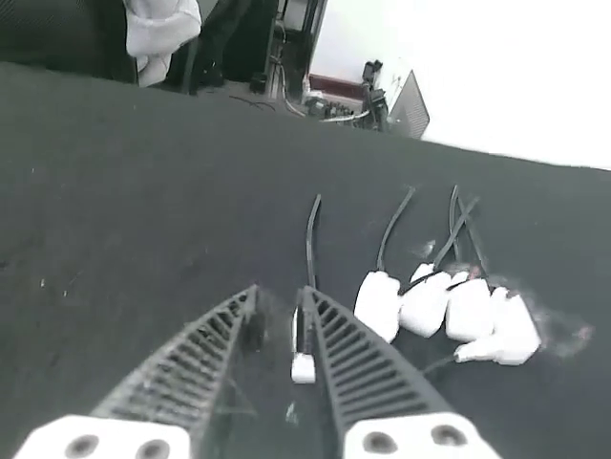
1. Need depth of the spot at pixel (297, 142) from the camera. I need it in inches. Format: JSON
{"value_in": 17.0}
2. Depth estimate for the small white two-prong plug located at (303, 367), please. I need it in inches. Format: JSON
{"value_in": 11.7}
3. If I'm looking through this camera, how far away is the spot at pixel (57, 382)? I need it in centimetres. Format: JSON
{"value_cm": 26.4}
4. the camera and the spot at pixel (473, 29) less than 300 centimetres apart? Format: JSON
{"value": true}
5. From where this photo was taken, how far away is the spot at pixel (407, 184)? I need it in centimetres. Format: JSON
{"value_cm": 42.1}
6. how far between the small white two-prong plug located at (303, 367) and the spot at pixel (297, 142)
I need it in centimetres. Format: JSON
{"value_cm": 22.4}
